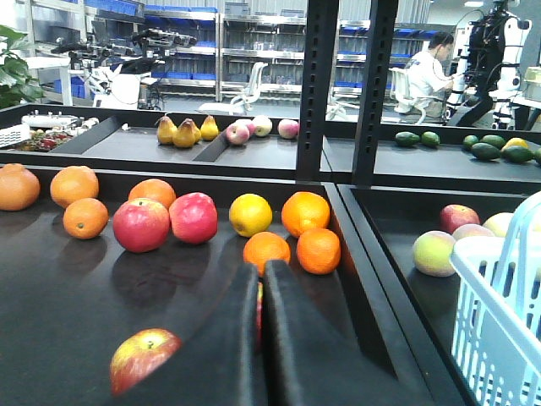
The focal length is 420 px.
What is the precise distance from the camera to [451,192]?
908 millimetres

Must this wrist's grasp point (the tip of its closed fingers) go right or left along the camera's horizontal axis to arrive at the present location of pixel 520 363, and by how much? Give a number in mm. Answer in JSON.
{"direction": "right", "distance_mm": 211}

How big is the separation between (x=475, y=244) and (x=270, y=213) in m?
0.387

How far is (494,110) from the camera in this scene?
2448 millimetres

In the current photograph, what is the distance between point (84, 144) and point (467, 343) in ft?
4.047

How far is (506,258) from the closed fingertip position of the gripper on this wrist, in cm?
33.5

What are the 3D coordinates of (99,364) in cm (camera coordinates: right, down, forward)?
(-18.1, 20.1, 47.2)

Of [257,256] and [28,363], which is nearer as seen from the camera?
[28,363]

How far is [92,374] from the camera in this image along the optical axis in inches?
18.00

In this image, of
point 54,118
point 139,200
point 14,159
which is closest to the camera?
point 139,200

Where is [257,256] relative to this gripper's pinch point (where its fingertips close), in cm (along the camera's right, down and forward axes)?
(-0.7, 7.8, 51.2)

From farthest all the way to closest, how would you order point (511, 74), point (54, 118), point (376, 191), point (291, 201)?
1. point (511, 74)
2. point (54, 118)
3. point (376, 191)
4. point (291, 201)

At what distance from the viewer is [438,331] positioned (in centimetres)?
56.6

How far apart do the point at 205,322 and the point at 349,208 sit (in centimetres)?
73.0

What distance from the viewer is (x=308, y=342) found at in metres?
0.081

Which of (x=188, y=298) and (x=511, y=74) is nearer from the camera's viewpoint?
(x=188, y=298)

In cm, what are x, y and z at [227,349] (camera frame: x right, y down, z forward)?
(-0.6, 3.0, 7.6)

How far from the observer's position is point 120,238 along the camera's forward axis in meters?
0.697

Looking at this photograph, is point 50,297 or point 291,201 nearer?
point 50,297

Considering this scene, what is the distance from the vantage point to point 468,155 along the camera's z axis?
1522 millimetres

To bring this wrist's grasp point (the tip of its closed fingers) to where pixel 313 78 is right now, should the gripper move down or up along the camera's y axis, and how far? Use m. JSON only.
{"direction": "up", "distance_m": 0.254}

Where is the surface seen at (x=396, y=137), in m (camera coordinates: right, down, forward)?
(0.513, -0.182, 1.608)

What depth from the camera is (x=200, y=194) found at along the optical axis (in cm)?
75.8

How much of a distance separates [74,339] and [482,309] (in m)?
0.453

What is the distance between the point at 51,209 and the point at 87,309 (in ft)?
1.295

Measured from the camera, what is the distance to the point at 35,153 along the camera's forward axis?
3.366 ft

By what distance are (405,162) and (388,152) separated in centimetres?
12.8
